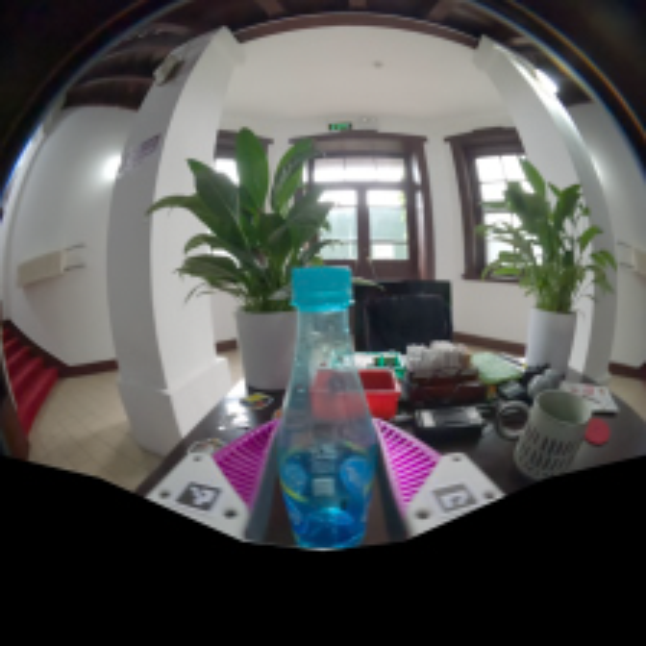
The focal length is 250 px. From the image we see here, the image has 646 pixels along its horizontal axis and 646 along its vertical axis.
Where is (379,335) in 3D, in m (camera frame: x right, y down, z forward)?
(0.205, 0.054, 0.931)

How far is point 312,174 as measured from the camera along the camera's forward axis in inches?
132.27

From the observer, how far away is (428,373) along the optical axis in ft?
1.427

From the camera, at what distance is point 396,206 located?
11.039 feet

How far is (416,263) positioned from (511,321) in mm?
1636

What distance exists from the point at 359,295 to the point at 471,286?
8.915ft

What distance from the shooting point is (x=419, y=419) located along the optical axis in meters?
0.326

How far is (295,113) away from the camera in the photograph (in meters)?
2.648

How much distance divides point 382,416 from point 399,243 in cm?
353.3

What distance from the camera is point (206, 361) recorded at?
4.505 ft

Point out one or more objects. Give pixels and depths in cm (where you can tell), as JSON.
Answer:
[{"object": "dark table", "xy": [491, 459], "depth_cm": 22.6}, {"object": "wood-framed window", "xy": [367, 203]}, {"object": "clear plastic water bottle", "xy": [324, 428]}, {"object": "pale round vessel", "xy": [549, 439]}]

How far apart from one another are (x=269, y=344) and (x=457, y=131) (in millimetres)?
4128

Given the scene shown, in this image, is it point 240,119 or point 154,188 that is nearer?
point 154,188

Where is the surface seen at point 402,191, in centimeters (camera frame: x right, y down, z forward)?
(116.3, -194.4, 329.1)

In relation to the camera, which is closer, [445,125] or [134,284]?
[134,284]

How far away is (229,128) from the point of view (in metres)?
2.709

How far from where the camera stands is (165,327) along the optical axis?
40.18 inches

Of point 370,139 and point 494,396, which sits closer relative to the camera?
point 494,396
